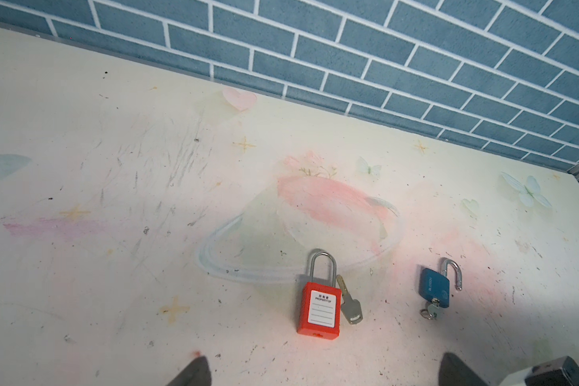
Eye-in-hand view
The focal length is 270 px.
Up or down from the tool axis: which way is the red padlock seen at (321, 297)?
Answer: down
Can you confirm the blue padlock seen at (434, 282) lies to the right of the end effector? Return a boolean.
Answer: true
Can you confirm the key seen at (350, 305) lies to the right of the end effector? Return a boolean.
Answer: true
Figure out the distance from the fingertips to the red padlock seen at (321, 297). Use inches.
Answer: about 7.2 in
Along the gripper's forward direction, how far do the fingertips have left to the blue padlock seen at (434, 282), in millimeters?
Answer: about 201 mm
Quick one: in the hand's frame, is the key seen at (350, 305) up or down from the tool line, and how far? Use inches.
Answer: down: 5.3 in
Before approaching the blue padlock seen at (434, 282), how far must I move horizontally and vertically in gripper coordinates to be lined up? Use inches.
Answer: right: 5.7 in / down: 5.4 in
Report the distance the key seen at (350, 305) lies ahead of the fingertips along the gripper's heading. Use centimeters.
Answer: about 16.3 cm
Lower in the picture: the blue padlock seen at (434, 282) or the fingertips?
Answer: the fingertips
